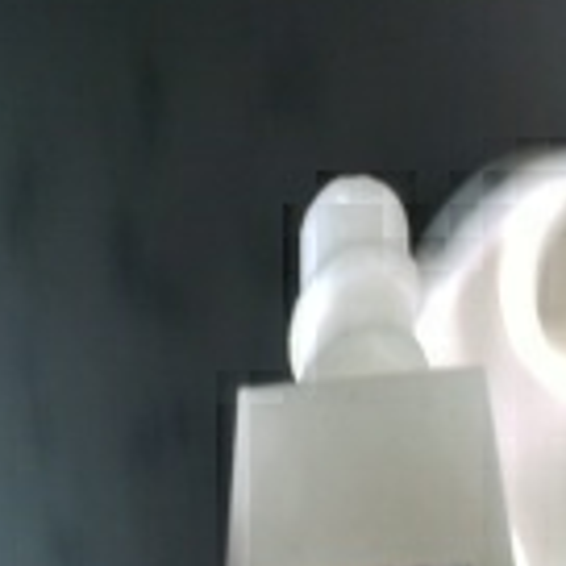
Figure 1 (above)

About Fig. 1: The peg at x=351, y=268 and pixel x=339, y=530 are 0.03 m apart.
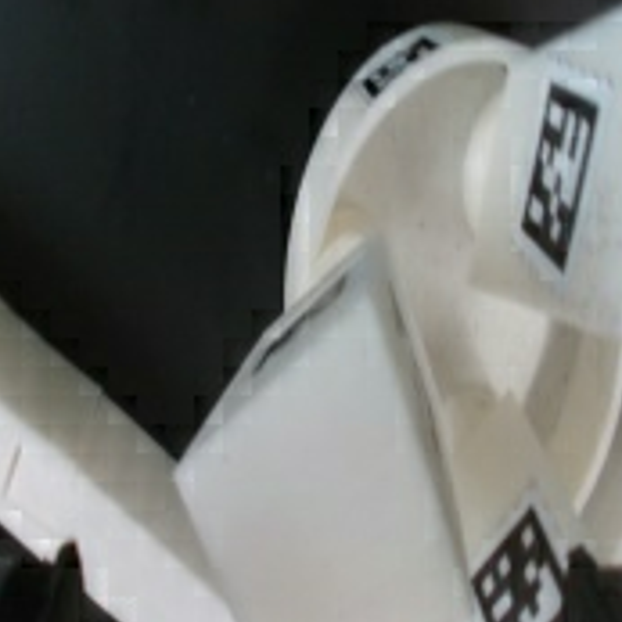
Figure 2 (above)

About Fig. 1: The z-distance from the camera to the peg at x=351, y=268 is 0.09 m.
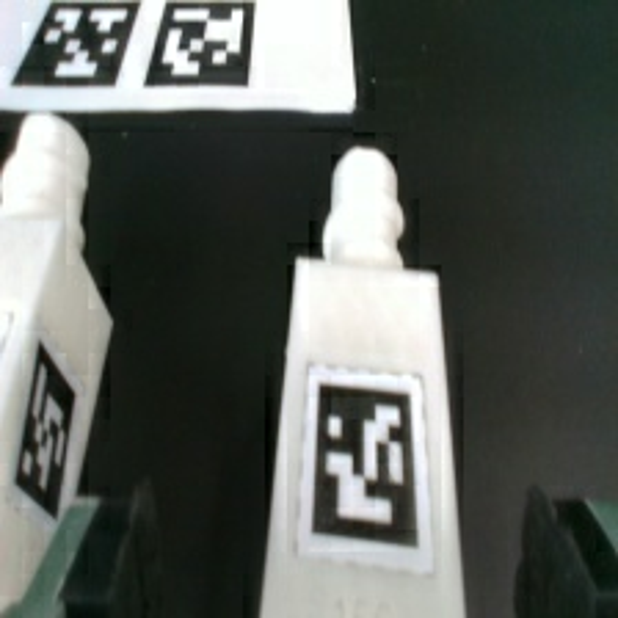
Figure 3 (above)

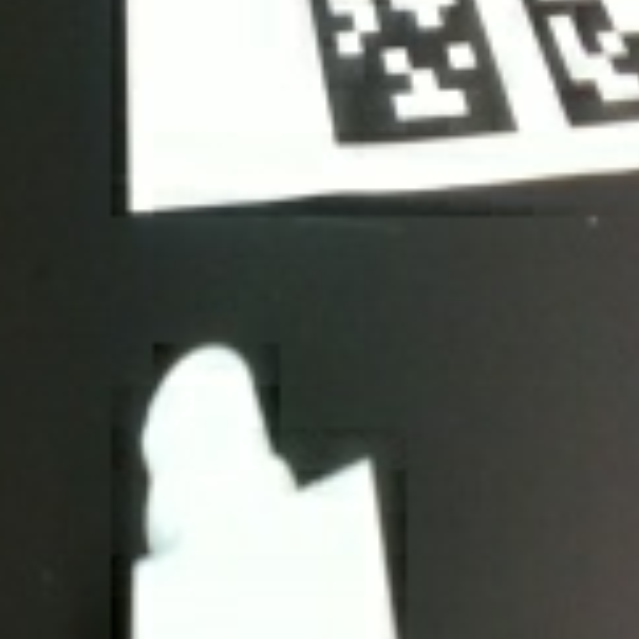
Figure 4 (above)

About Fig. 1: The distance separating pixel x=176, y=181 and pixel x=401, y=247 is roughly 0.11 m.
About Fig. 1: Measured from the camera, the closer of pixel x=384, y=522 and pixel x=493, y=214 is pixel x=384, y=522.
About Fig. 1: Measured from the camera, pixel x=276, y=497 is 0.08 m away.
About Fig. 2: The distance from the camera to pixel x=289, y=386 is 0.09 m.
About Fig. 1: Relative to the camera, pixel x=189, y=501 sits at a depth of 0.20 m.
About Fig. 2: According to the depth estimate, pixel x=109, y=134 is 0.18 m from the camera.
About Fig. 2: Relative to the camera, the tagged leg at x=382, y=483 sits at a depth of 0.09 m.
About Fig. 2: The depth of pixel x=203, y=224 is 0.19 m.
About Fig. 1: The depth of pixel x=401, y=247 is 0.10 m.
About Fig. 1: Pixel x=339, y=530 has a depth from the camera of 0.07 m.
